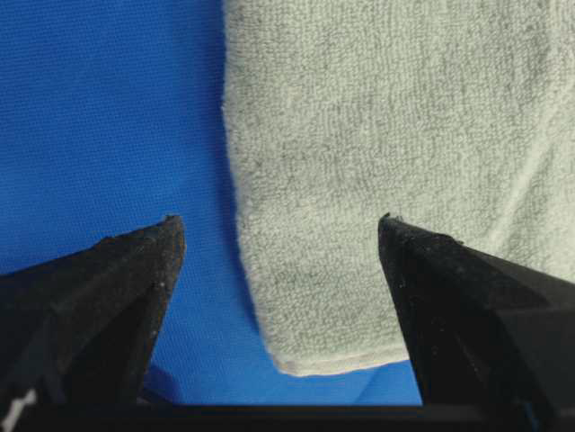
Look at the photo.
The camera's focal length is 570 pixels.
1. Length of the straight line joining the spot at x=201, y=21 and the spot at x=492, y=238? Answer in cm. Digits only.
14.2
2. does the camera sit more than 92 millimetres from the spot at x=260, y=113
yes
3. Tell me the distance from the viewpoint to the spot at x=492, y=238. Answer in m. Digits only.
0.227
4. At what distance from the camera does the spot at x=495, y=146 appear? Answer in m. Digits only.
0.215
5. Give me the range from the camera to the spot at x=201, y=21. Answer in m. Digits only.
0.216
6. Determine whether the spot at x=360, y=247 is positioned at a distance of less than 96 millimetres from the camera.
no
